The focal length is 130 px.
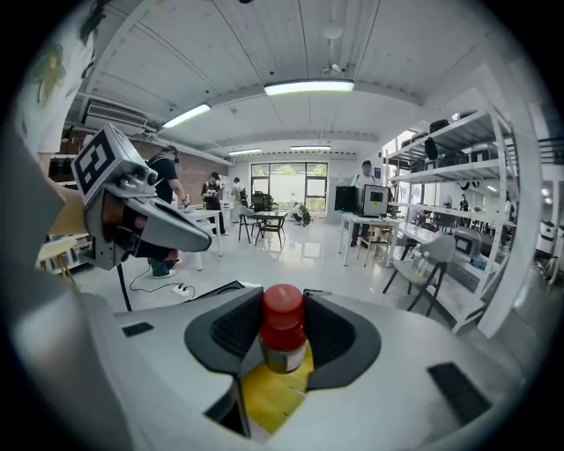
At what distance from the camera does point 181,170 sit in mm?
3579

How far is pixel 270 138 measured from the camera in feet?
11.79

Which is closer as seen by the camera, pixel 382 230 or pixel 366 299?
pixel 366 299

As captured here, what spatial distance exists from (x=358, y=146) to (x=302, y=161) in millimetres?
2158

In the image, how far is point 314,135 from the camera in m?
3.38

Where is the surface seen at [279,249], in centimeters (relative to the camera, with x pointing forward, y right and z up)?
(260.2, -4.8, -55.5)

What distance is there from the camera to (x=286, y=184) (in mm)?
5308

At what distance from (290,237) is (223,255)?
68.03 inches

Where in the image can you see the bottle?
(285, 331)

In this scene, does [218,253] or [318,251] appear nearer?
[218,253]

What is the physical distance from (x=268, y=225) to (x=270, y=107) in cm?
257.8

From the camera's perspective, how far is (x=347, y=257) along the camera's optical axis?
192.8 centimetres

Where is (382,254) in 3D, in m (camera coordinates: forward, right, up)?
(2.276, 2.023, -0.654)

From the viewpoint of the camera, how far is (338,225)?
15.686 ft

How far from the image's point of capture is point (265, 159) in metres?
5.20

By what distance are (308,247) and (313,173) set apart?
347.2cm

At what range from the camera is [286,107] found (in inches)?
90.12
